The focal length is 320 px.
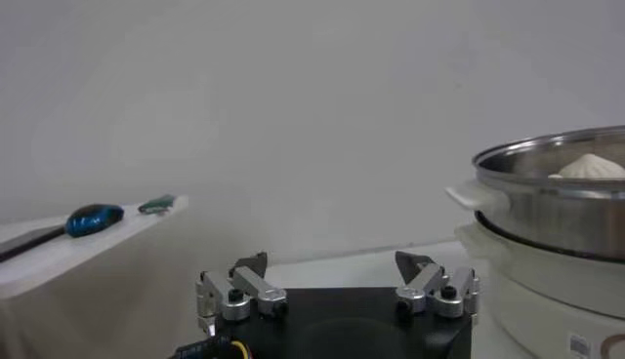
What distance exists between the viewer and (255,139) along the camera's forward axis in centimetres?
69.0

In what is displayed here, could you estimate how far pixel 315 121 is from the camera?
672mm

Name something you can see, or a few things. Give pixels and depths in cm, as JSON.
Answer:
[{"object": "steamer wall", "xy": [547, 211], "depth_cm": 29.7}]

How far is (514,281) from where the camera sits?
14.16 inches

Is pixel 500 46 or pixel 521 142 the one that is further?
pixel 500 46

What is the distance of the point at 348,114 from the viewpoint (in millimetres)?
663

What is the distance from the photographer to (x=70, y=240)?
1.471 ft

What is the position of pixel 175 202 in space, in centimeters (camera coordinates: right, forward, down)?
(-26.2, 59.8, 3.7)

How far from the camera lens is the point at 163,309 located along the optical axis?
833 mm

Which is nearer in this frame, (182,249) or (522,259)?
(522,259)

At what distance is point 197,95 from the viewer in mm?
674

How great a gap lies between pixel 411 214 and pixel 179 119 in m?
0.55

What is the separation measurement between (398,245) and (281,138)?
0.35 meters

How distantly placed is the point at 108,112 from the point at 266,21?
39.7 cm

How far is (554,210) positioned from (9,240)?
707 millimetres

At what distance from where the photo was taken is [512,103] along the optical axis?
632 millimetres

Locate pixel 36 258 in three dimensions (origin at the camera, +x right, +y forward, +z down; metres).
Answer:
(-0.341, 0.388, 0.092)

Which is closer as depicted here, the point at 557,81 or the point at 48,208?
the point at 557,81
